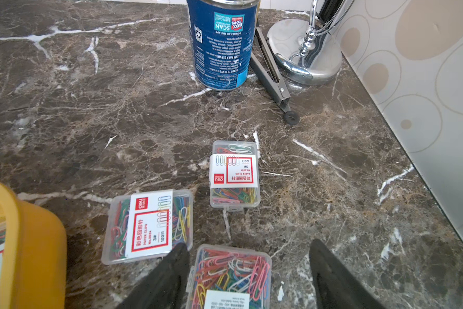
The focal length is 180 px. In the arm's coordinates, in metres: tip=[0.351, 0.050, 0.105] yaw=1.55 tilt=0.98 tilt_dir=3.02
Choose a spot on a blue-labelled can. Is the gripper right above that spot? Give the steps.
Blue-labelled can: at (222, 17)
Spot straight below the gripper: (237, 253)
Error right in the picture ≈ -0.031 m
Error up in the picture ≈ 0.195 m
Picture right, in the arm's axes = (cos(yaw), sin(yaw)) = (cos(1.55), sin(1.55)) = (0.021, 1.000)
Picture up, in the arm's axes = (-sin(yaw), cos(yaw)) = (-1.000, 0.021)
Move = error right × picture right + error up × picture up = -0.031 × (0.021, 1.000) + 0.195 × (-1.000, 0.021) = (-0.196, -0.027) m
Goal = tip + move = (0.351, 0.050) + (-0.196, -0.027) = (0.155, 0.023) m
Distance to move = √((-0.196)² + (-0.027)²) = 0.198 m
Lined up (within 0.02 m)? 0.198 ≥ 0.02, so no
